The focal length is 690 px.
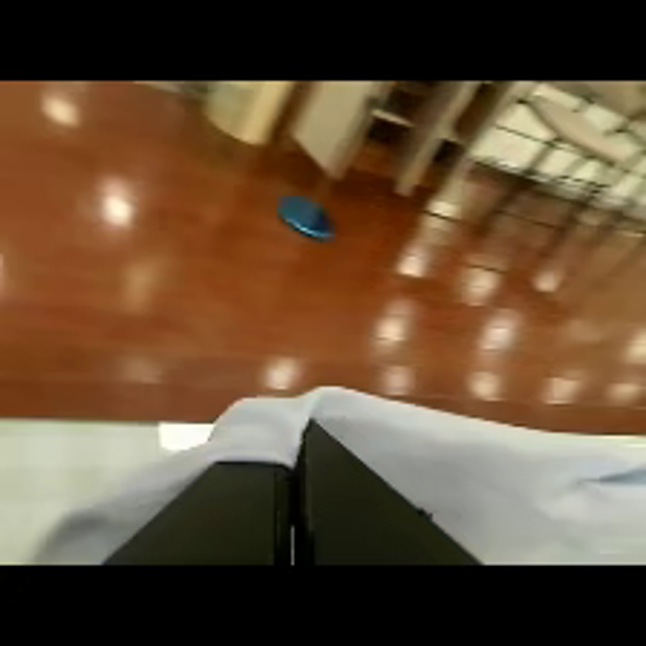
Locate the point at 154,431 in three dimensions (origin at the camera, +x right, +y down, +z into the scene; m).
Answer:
(-0.176, 0.116, 0.831)

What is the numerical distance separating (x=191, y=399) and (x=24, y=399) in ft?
0.724

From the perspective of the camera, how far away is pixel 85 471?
0.751 metres

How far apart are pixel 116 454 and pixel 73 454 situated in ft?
0.156

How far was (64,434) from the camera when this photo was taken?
77.3 centimetres

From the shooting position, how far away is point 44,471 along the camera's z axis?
2.397 ft

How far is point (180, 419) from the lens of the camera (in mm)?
923

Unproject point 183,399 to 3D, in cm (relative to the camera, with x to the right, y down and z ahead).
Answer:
(-16.1, 8.9, 95.0)

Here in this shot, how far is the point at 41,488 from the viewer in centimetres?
71.6

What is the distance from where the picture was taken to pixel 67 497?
2.370ft

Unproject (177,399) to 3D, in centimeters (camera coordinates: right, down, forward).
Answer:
(-16.9, 8.9, 94.6)

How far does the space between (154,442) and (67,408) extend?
125mm

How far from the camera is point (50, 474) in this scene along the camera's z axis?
2.400 ft

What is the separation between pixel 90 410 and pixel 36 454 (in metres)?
0.132

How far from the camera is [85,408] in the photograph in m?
0.866

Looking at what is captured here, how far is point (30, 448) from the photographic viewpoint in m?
0.743
